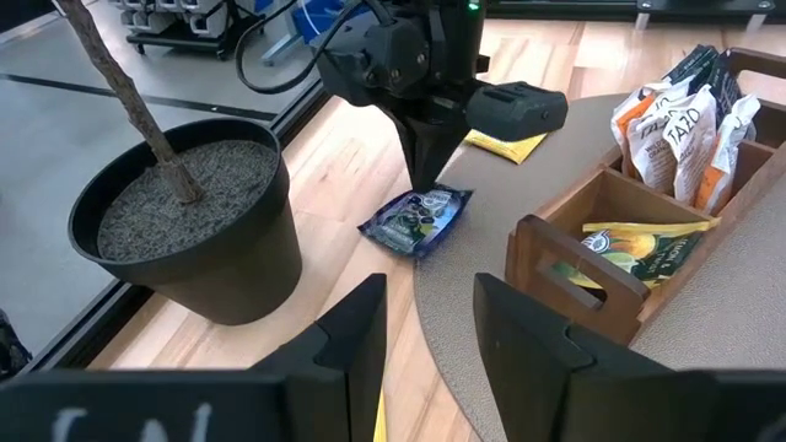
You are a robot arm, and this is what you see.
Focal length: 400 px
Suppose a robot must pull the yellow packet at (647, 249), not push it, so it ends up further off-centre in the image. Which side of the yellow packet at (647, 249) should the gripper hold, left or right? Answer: Right.
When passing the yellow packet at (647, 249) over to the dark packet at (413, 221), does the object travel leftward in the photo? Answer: Yes.
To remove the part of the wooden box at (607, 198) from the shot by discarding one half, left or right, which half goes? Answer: Right.
